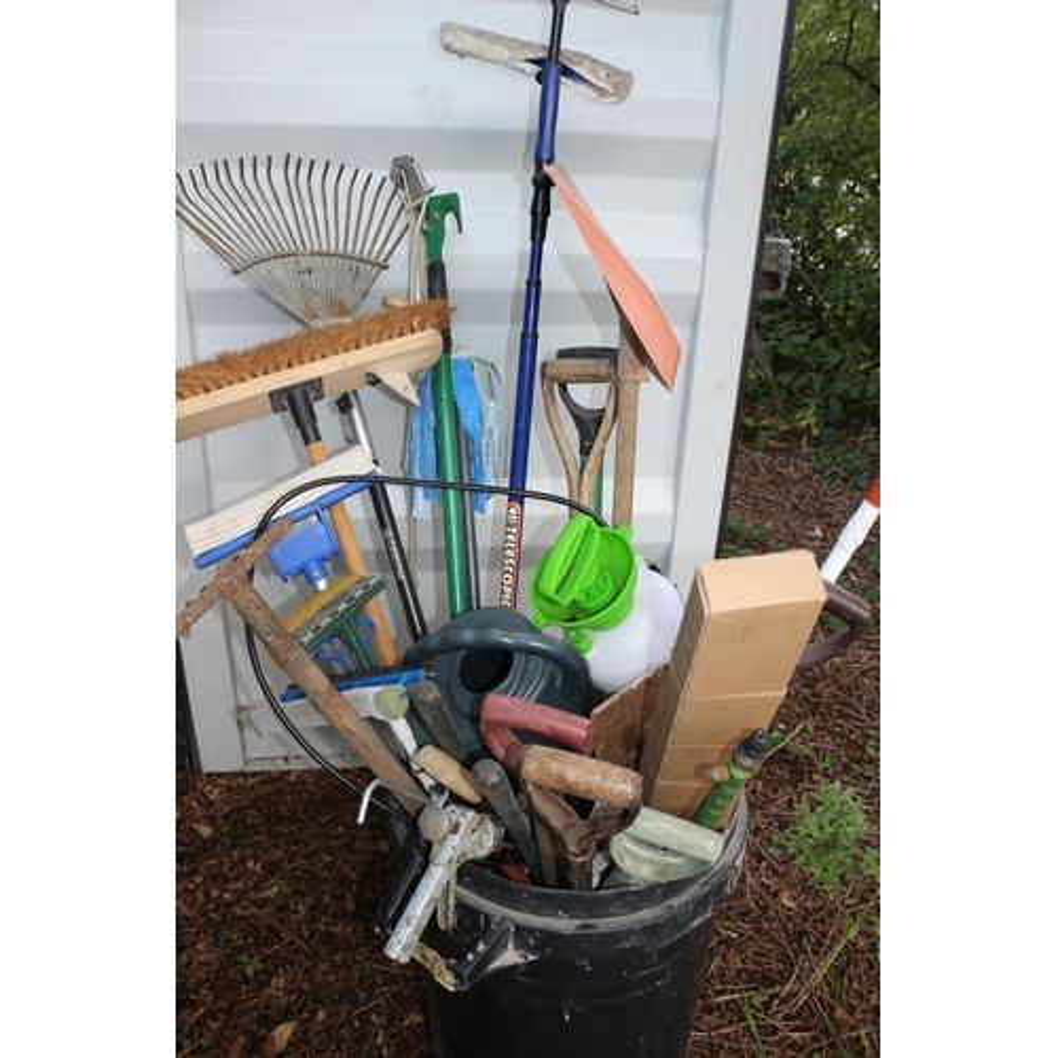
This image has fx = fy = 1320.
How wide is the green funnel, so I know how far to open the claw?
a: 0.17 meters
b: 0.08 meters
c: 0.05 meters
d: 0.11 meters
a: 0.17 meters
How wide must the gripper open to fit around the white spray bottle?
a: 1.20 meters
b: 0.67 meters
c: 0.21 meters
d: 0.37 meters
c: 0.21 meters
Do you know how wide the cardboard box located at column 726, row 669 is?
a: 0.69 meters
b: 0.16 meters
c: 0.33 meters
b: 0.16 meters
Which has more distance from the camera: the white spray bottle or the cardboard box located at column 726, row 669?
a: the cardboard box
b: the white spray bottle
b: the white spray bottle
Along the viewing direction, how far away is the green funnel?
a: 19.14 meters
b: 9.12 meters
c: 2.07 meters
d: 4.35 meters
c: 2.07 meters
